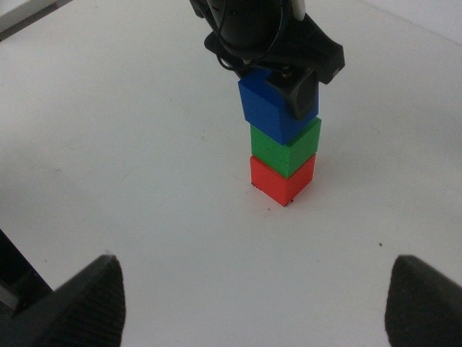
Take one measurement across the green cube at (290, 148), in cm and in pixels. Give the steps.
Actual size ≈ 6.6 cm
Edge pixels: (253, 154), (317, 145)
Size in the image = √((317 − 253)² + (154 − 145)²) = 65 px
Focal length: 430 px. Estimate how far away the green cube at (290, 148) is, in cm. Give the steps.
Distance = focal length × actual size ÷ size in the image = 430 × 6.6 ÷ 65 = 43.7 cm
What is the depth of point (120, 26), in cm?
67.1
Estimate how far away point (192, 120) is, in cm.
55.8
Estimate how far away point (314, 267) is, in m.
0.44
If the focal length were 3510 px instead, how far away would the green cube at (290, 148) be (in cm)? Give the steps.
Distance = focal length × actual size ÷ size in the image = 3510 × 6.6 ÷ 65 = 356.4 cm
